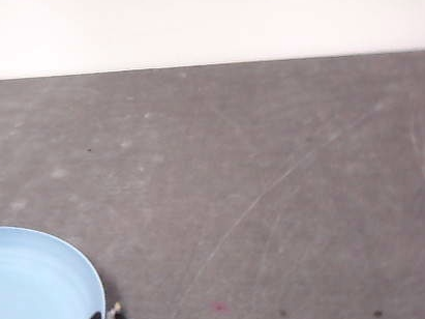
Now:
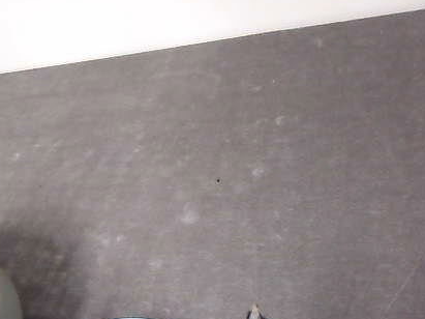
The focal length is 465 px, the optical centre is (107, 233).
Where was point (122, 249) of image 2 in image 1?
out of view
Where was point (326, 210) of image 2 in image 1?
[185, 165]
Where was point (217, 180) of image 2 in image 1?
[89, 150]
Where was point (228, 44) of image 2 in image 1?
[107, 75]
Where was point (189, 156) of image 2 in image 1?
[64, 136]
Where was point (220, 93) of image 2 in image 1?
[97, 100]
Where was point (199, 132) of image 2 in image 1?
[75, 122]
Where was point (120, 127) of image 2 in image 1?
out of view
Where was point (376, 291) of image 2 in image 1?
[228, 212]
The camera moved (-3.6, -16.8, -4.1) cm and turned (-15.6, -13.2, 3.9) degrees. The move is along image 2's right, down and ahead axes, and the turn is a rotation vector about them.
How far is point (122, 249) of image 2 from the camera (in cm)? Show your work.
Match in image 1: out of view, so can't triangulate
Depth ~ 47.6 cm
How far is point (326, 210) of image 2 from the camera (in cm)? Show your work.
Match in image 1: (185, 165)
Lens distortion: small
With the camera's turn undone = (185, 165) rotated by (15.6, 13.2, -3.9) degrees = (304, 6)
Disparity in y = 6 - 210 = -204 px
Pixels from centre = 6 - 233 = -227 px
Depth = (focal length * move down - pixels from centre * move ahead) / disparity = (465 * (-16.8) - (-227) * (-4.1)) / (-204) = (-7812 - 930.7) / (-204) = -8742.7 / (-204) = 42.9 cm
